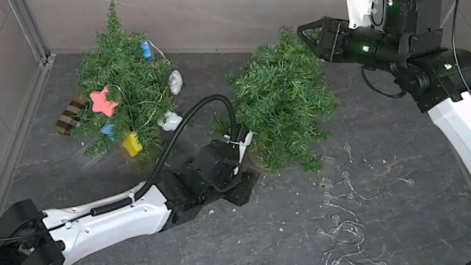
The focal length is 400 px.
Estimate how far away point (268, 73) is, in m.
0.728
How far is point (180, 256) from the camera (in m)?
0.847
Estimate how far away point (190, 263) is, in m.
0.838
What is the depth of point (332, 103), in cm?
81.8
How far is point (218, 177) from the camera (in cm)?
65.0
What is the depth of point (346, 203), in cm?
92.1
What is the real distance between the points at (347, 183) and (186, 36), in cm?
61.0
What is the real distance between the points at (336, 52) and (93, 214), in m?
0.420
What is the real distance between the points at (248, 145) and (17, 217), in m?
0.427
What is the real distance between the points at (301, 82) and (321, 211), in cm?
34.0
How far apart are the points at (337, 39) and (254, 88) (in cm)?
19.9
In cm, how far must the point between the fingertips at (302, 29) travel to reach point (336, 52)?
10.7
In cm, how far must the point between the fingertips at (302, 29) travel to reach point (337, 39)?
10.7
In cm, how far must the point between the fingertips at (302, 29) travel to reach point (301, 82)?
11.2
